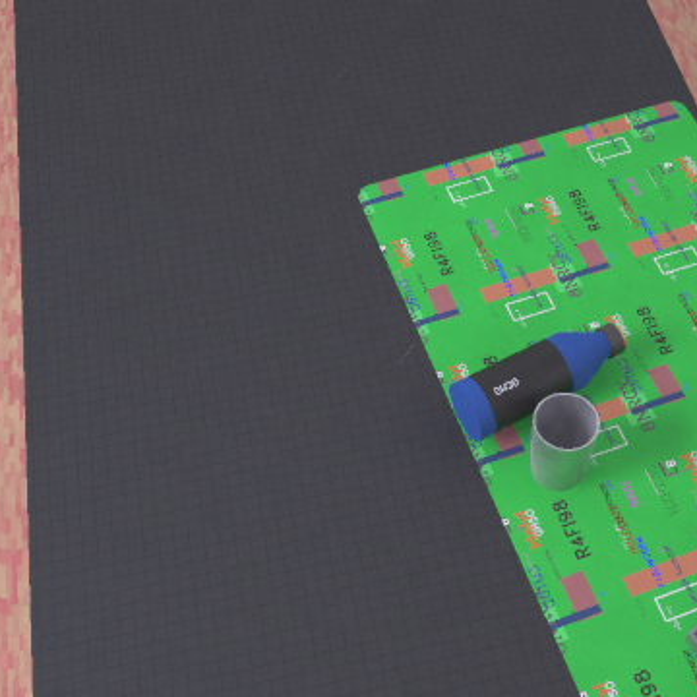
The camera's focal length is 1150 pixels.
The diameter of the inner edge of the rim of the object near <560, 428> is 2 inches.
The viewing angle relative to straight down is 34°.
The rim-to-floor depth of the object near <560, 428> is 3 inches.
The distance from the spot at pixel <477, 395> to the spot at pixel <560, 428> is 3 inches.
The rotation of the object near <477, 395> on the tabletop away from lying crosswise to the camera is 27°.
